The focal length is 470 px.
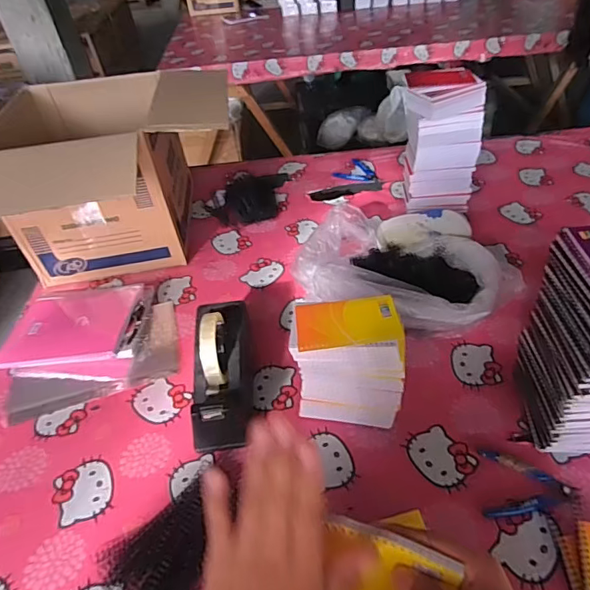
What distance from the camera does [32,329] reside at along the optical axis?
2.902 feet

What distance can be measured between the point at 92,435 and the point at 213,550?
465 mm

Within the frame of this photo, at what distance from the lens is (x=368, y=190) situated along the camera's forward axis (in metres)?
1.129

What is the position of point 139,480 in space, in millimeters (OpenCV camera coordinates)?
(-205, 244, 681)

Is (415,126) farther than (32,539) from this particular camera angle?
Yes

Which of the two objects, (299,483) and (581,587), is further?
(581,587)

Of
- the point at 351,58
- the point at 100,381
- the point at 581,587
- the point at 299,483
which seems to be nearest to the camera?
the point at 299,483

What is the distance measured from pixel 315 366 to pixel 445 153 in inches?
22.55

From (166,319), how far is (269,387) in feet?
0.852

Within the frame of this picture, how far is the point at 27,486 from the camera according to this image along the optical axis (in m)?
0.698

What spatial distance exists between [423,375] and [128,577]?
45.7 cm

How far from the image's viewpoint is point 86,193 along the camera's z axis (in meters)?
0.854

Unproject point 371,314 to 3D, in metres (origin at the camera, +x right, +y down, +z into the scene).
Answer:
(0.100, 0.024, 0.610)

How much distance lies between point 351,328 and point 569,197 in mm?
759

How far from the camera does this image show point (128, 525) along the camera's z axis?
640mm

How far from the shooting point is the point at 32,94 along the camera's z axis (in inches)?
39.77

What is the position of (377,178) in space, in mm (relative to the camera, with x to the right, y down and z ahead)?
(210, -295, 1151)

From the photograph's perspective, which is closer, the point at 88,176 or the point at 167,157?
the point at 88,176

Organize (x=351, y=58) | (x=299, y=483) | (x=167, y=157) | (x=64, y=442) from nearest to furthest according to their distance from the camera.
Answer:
1. (x=299, y=483)
2. (x=64, y=442)
3. (x=167, y=157)
4. (x=351, y=58)

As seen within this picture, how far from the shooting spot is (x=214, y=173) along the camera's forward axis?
126.8cm

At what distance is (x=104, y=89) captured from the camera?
1.103 meters

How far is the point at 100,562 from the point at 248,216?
68.2cm

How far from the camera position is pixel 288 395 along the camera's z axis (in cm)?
74.5
